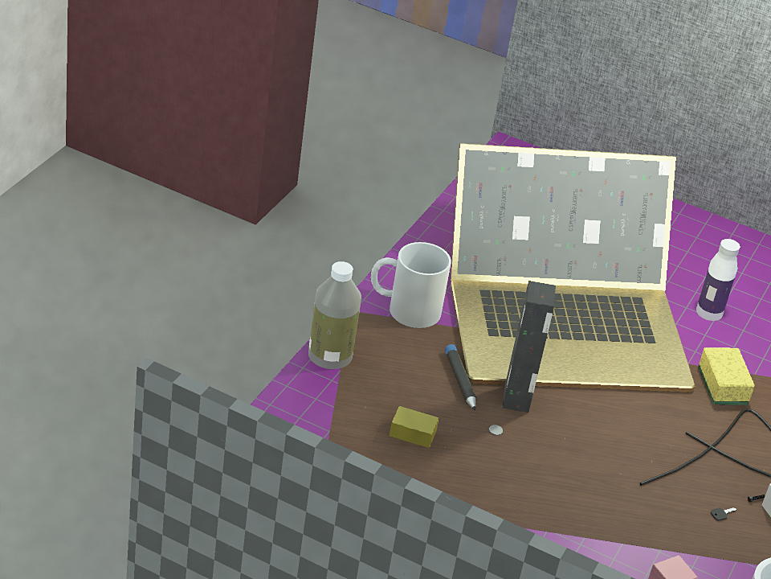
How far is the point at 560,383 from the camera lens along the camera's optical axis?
8.481 feet

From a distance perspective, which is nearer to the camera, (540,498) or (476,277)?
(540,498)

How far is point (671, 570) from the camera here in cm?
226.9

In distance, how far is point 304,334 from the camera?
3588mm

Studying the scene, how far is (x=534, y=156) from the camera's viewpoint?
2738mm

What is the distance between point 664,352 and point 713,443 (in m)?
0.193

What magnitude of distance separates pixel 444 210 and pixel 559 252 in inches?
9.54

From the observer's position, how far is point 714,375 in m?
2.601

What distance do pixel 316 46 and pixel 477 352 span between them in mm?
2038

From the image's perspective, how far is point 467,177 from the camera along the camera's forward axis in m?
2.727

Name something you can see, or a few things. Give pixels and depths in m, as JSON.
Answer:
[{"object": "block", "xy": [414, 426], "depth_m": 2.445}, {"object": "box", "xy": [528, 346], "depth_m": 2.462}]

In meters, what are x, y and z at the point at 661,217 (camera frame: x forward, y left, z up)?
(2.778, -0.441, 0.115)

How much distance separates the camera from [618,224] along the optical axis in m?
2.769

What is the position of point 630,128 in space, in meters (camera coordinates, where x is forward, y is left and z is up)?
(2.991, -0.421, 0.277)

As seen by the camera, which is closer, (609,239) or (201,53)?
(609,239)

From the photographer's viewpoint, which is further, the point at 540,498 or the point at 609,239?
the point at 609,239

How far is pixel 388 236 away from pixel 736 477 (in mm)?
1535

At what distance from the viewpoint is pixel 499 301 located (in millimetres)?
2713
